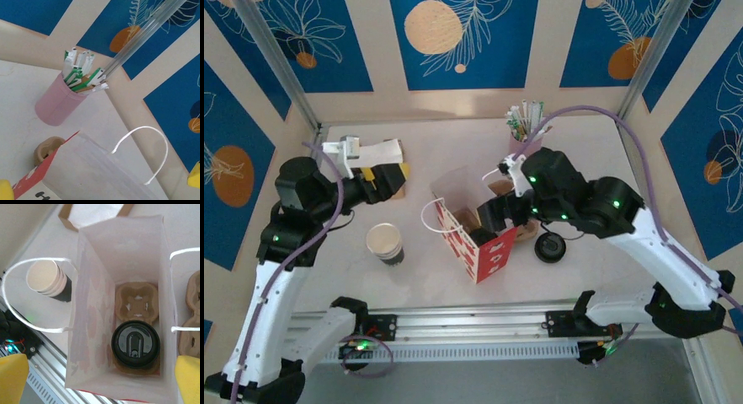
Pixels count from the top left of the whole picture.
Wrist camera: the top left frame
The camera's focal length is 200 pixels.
In this image, the depth of the bag at (113, 180) is roughly 33.8 cm.
Measured sideways from the fingers, the position of the bag at (113, 180) is 0.6 cm to the right.
